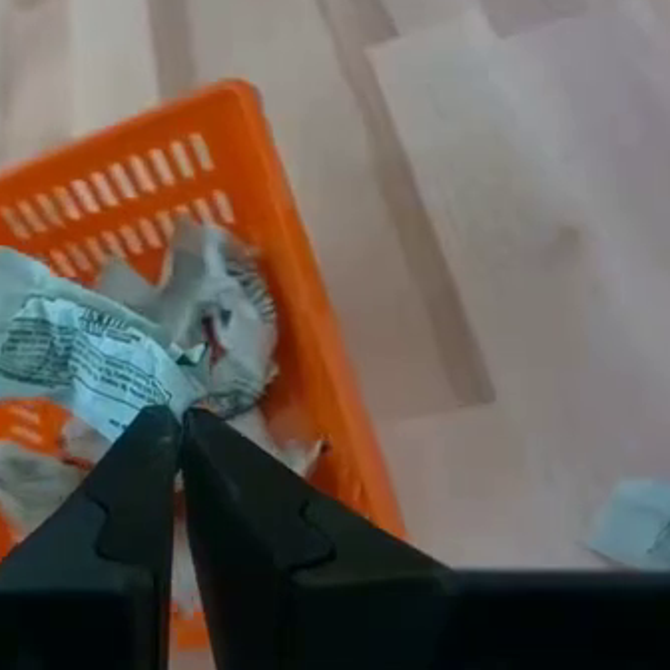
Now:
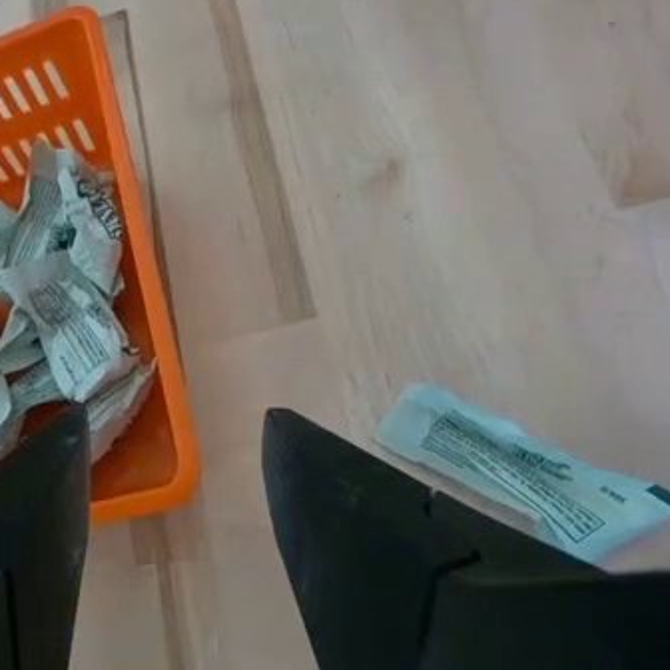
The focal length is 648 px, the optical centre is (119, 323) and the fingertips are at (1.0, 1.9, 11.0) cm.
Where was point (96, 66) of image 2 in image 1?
[255, 136]
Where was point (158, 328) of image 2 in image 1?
[336, 403]
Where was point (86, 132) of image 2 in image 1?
[229, 205]
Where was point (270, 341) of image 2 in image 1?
[443, 425]
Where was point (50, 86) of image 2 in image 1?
[196, 159]
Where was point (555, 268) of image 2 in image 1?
out of view
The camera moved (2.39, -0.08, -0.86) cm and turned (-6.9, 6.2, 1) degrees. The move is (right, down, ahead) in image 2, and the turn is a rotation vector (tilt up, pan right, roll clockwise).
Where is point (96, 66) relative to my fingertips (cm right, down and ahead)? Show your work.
Match in image 1: (255, 136)
Lens distortion: small
Without the rotation = (255, 136) rotated by (6.9, -6.2, -1) degrees = (183, 50)
Shift in x = 183 − 96 = 87 px
Pixels from centre = 183 − 119 = 64 px
Depth = (focal length × move right − pixels from centre × move ahead) / shift = (648 × 2.39 − 64 × (-0.86)) / 87 = (1548.72 − (-55.04)) / 87 = 1603.76 / 87 = 18.4 cm
Right of the camera = (x − centre x) × depth / focal length = (96 − 119) × 18.4 / 648 = -0.7 cm
Down from the camera = (y − centre y) × depth / focal length = (66 − 323) × 18.4 / 648 = -7.3 cm
From the fingertips = (right, down, depth) − fingertips = (-0.7, -7.3, 18.4) − (1.0, 1.9, 11.0) = (-1.7, -9.2, 7.4) cm
Between the fingers? no
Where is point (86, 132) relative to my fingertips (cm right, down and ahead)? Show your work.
Match in image 1: (229, 205)
Lens distortion: small
Without the rotation = (229, 205) rotated by (6.9, -6.2, -1) degrees = (157, 123)
Shift in x = 157 − 86 = 71 px
Pixels from centre = 157 − 119 = 38 px
Depth = (focal length × move right − pixels from centre × move ahead) / shift = (648 × 2.39 − 38 × (-0.86)) / 71 = (1548.72 − (-32.68)) / 71 = 1581.4 / 71 = 22.3 cm
Right of the camera = (x − centre x) × depth / focal length = (86 − 119) × 22.3 / 648 = -1.1 cm
Down from the camera = (y − centre y) × depth / focal length = (132 − 323) × 22.3 / 648 = -6.6 cm
From the fingertips = (right, down, depth) − fingertips = (-1.1, -6.6, 22.3) − (1.0, 1.9, 11.0) = (-2.1, -8.5, 11.3) cm
Between the fingers? no
